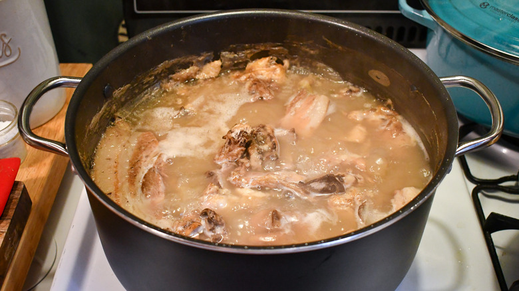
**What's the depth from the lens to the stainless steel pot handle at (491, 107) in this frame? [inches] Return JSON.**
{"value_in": 21.9}

